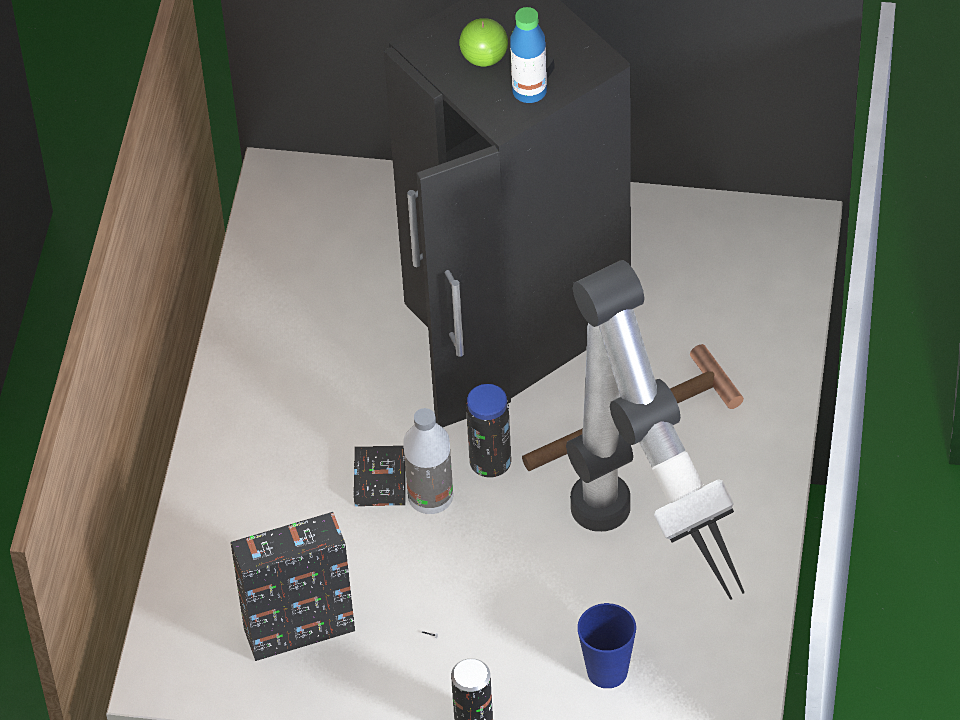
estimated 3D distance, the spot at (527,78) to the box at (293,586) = 0.76 m
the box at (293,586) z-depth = 5.04 m
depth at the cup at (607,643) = 5.11 m
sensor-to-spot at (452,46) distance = 5.08 m
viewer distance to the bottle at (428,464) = 5.19 m
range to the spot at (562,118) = 5.02 m
